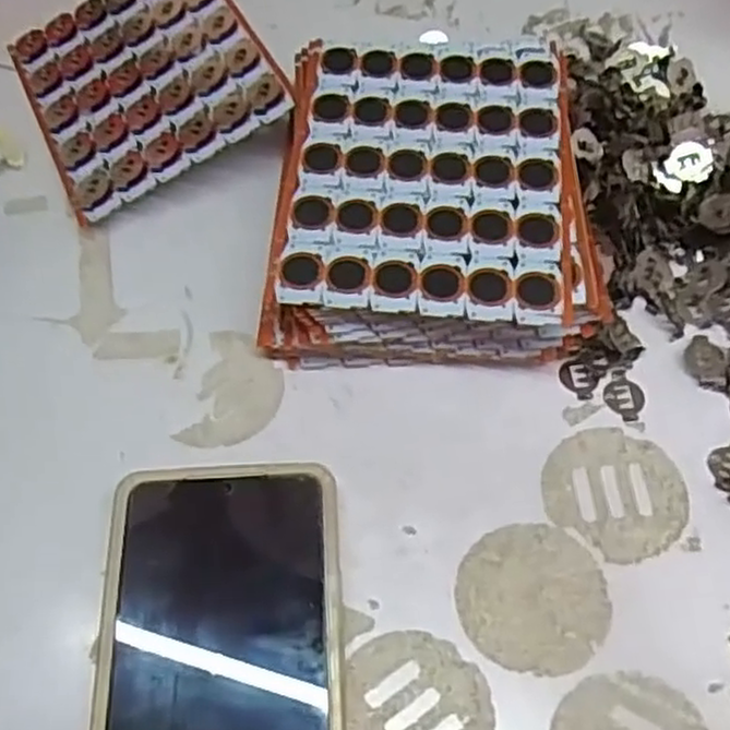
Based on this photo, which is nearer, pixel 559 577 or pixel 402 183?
pixel 559 577

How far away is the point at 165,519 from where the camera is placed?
0.951 feet

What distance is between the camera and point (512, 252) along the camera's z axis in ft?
1.040

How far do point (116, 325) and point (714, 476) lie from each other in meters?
0.254

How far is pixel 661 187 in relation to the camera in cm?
36.7

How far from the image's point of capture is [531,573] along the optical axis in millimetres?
293

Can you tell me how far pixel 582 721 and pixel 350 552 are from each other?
9.8 cm

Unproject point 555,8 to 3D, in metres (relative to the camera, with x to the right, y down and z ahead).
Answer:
(0.108, -0.201, 0.455)

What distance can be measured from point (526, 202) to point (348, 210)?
7.3 centimetres

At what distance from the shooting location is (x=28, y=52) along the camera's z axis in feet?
1.414

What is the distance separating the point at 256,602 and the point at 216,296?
0.141 m

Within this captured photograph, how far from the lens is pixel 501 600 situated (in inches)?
11.35

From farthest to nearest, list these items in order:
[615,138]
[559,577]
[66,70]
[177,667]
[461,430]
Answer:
[66,70] > [615,138] > [461,430] > [559,577] > [177,667]

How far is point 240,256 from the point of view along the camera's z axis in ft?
1.193

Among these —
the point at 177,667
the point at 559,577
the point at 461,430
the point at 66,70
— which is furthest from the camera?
the point at 66,70

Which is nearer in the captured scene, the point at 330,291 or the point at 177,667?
the point at 177,667

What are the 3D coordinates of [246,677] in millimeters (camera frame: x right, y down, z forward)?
(-39, 103, 262)

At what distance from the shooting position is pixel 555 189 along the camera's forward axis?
0.334m

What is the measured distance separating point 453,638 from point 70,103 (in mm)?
318

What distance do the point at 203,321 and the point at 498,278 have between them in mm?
129

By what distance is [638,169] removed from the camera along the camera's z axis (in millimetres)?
368

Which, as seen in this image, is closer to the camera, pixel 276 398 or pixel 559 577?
pixel 559 577

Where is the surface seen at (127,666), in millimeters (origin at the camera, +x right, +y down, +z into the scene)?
(-79, 101, 264)
